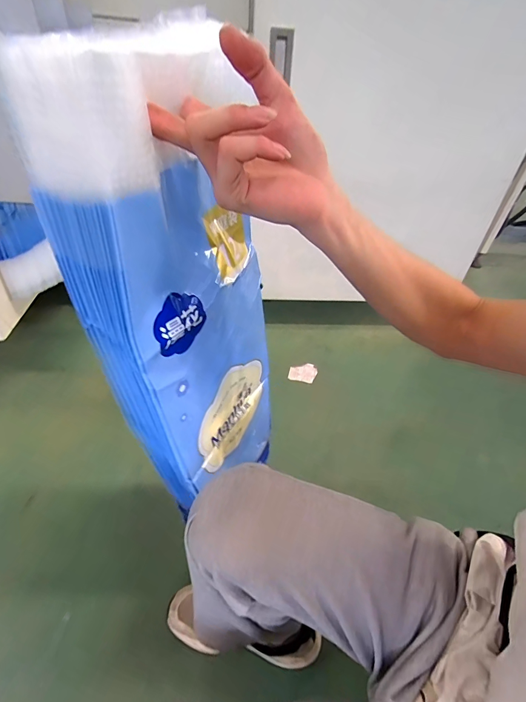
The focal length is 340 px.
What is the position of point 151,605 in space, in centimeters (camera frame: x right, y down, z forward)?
(-22.4, 51.3, 68.8)

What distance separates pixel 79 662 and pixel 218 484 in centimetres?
54.8

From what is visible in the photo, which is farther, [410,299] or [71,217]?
[410,299]

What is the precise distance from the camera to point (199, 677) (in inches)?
24.52

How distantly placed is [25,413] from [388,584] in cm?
122.0

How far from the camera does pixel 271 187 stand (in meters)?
0.24

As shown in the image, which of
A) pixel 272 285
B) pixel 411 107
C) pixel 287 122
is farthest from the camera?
pixel 272 285

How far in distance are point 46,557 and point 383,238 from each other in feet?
2.89

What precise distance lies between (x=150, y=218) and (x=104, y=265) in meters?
0.05

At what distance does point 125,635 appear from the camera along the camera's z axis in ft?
2.11

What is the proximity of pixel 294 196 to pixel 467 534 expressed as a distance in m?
0.49

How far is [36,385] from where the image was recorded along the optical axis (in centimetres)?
115.5

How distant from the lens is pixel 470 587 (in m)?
0.38

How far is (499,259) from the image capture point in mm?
1838

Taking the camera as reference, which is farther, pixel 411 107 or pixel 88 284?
pixel 411 107

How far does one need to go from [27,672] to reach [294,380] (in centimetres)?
89.4

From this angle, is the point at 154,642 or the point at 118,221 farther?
the point at 154,642

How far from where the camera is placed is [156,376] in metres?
0.32

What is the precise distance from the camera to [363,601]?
35.0cm

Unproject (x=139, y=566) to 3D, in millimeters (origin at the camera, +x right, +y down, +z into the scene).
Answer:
(-263, 460, 728)

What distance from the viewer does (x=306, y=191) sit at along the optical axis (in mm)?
254

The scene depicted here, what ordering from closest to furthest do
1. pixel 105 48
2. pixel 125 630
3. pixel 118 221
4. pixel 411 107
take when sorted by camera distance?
pixel 105 48, pixel 118 221, pixel 125 630, pixel 411 107

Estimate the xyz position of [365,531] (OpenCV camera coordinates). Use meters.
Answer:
(0.107, 0.188, 0.355)
